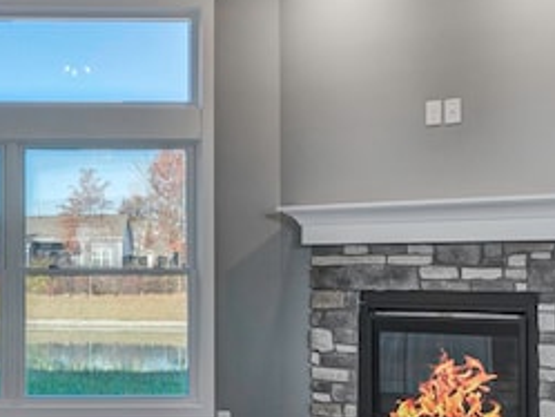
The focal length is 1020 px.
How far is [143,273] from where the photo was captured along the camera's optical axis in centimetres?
576

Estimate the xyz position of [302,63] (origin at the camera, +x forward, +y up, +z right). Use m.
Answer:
(5.63, 0.78, 0.14)

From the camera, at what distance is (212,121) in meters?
5.71

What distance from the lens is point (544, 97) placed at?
4749 millimetres

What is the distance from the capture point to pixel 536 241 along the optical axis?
469 cm

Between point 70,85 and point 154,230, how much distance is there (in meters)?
0.93

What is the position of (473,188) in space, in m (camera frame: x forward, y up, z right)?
(4.94, 0.09, 0.95)

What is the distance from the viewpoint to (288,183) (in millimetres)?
5644

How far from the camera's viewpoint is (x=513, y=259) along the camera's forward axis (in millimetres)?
4770

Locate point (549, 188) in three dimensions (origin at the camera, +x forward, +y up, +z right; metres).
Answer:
(4.70, 0.09, 1.26)

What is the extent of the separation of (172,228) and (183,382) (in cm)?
87

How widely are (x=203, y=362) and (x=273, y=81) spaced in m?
1.61

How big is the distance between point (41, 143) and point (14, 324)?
1024mm

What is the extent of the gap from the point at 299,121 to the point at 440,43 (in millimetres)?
914

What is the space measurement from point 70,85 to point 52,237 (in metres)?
0.85

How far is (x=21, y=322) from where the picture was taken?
18.8 feet

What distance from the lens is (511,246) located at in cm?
478

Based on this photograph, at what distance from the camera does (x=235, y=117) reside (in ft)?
18.8
